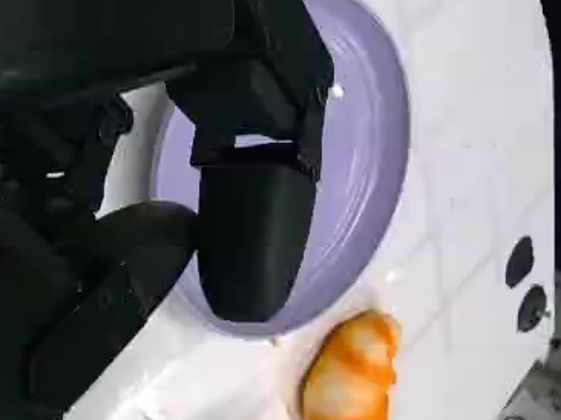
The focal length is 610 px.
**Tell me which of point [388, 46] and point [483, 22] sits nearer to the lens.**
Point [388, 46], it seems.

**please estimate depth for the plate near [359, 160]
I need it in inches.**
The plate near [359, 160] sits about 15.6 inches away.

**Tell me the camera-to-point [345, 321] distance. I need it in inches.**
Point [345, 321] sits about 17.5 inches away.

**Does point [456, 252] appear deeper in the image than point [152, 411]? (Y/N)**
Y

